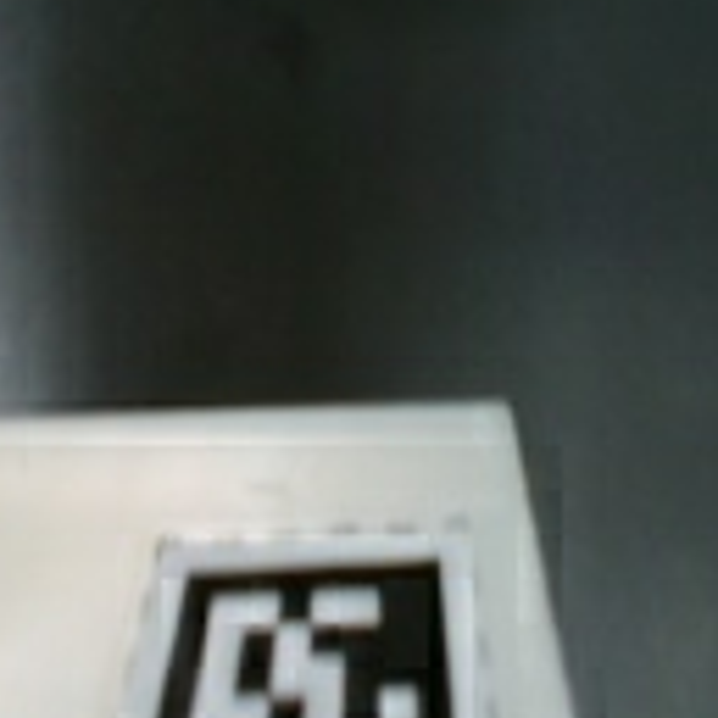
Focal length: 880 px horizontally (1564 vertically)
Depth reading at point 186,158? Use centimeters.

13.8

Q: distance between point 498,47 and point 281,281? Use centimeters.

4.0

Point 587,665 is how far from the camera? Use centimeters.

15.0

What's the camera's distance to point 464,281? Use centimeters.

13.9

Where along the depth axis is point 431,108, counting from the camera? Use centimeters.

13.4

